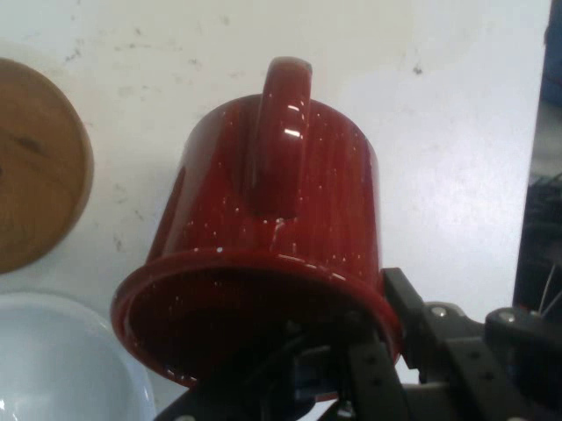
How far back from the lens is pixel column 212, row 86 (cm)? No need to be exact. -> ~38 centimetres.
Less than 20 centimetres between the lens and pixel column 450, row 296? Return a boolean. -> False
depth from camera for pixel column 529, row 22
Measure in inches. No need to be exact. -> ~15 inches.
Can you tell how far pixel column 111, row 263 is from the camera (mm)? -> ~373 millimetres.
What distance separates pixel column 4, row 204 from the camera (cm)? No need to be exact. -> ~36 centimetres.
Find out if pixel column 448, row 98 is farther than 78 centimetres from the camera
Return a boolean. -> False
